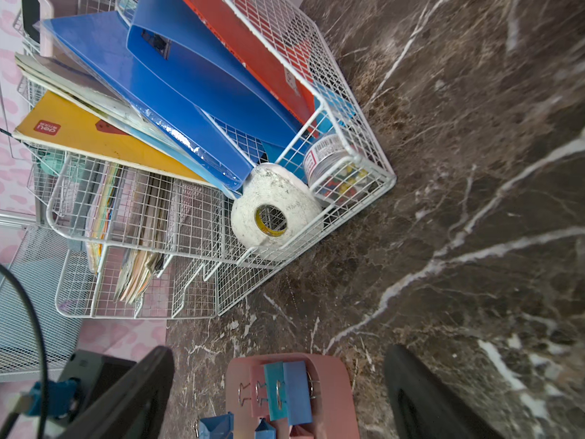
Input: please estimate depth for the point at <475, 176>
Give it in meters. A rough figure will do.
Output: roughly 0.19 meters
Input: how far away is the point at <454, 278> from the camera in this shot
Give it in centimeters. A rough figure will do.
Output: roughly 18 centimeters
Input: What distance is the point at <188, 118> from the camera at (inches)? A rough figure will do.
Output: roughly 10 inches
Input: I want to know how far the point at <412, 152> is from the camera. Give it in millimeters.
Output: roughly 229 millimeters
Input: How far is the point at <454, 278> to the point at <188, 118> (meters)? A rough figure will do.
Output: roughly 0.27 meters
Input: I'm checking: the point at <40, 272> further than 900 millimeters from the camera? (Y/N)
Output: N
